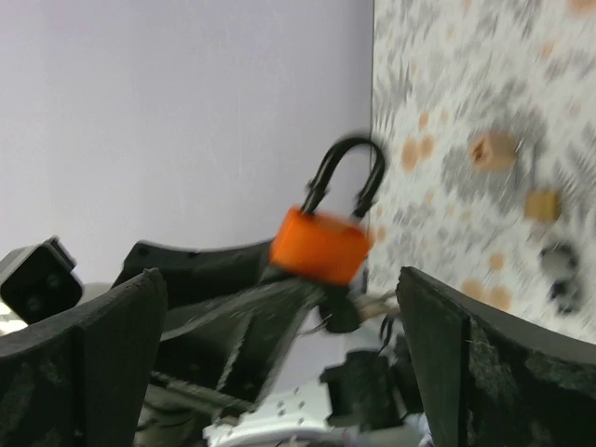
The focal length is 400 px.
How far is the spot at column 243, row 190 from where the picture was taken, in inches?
28.9 in

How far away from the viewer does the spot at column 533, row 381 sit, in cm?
7.0 cm

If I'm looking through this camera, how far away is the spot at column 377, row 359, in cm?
46.1 cm

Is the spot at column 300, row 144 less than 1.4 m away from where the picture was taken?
yes

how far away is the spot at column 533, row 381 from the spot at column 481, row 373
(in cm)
1.9 cm

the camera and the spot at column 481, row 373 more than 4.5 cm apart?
yes

